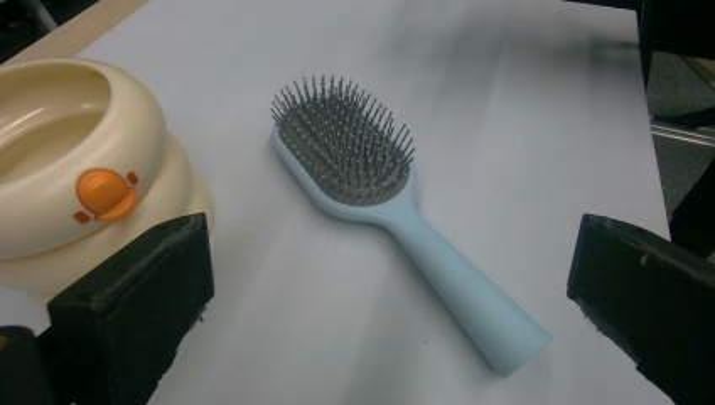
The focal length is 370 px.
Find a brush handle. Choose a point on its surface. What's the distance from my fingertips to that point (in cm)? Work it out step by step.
Where the fingertips would meet: at (388, 226), depth: about 11.4 cm
Brush handle: at (508, 334), depth: about 16.8 cm
Ahead = object depth - fingertip depth = 16.8 - 11.4 = 5.4 cm
Right of the fingertips: about 6.0 cm
Down from the fingertips: about 5.3 cm
Total distance = sqrt(ahead^2 + right^2 + down^2) = sqrt(5.4^2 + 6.0^2 + 5.3^2) = 9.7 cm
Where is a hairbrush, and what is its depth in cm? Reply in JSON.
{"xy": [343, 147], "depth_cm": 23.4}
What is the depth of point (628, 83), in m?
0.32
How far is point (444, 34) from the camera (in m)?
0.36
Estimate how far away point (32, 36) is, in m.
1.55
